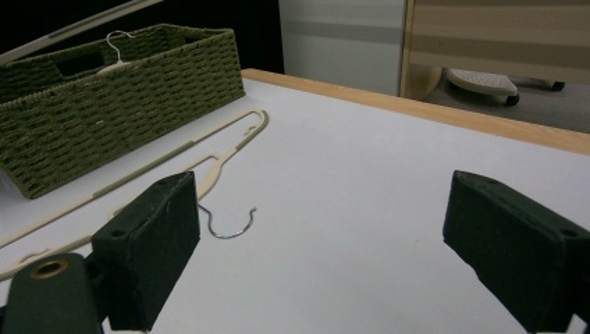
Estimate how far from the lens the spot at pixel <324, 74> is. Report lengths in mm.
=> 1743 mm
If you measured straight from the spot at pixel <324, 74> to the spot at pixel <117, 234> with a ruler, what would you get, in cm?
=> 177.8 cm
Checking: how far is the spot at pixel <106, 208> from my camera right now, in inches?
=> 14.2 in
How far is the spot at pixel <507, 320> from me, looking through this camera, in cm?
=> 21.1 cm
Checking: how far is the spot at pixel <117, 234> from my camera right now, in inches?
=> 2.5 in
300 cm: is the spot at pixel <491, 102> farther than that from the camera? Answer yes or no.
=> no
